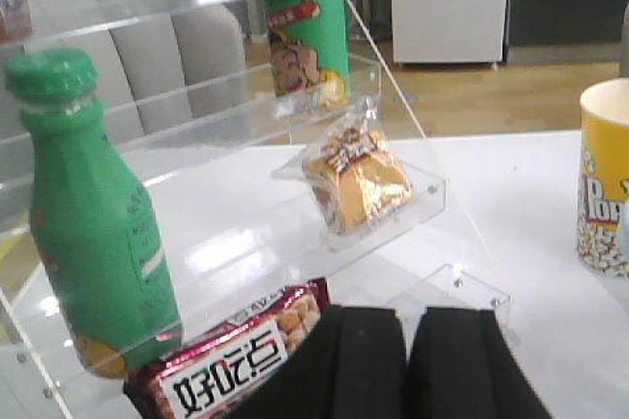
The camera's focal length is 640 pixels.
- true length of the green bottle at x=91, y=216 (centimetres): 19.5
